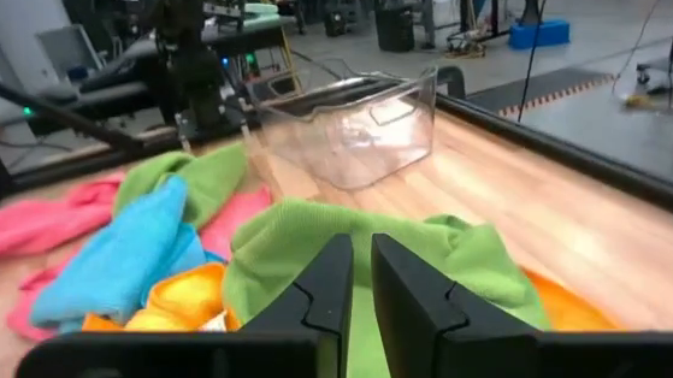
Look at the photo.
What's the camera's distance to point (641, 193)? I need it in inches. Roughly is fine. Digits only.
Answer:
14
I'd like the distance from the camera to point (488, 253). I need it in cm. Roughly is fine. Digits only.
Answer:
29
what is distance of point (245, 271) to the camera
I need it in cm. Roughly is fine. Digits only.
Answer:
27
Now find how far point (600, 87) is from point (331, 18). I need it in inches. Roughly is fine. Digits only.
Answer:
138
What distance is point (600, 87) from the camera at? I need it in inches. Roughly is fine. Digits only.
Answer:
117
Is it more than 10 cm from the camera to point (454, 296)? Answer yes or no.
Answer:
No
